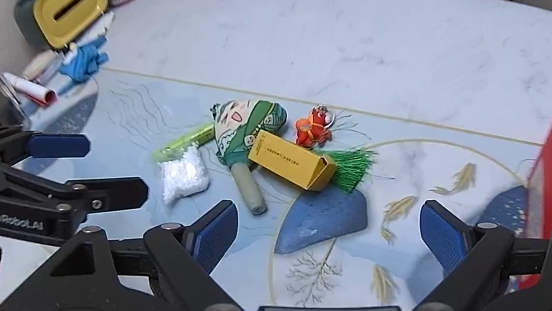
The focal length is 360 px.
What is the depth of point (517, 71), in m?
0.412
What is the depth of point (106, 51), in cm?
58.0
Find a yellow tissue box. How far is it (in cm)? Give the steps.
Pixel: (293, 163)
Opposite edges: (253, 144), (329, 180)
Apparent span = sqrt((329 - 253)^2 + (180 - 144)^2) = 84 px
True span ≈ 7.9 cm
Distance from the camera = focal length * true span / apparent span = 360 * 7.9 / 84 = 33.9 cm
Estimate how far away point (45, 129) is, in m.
0.453
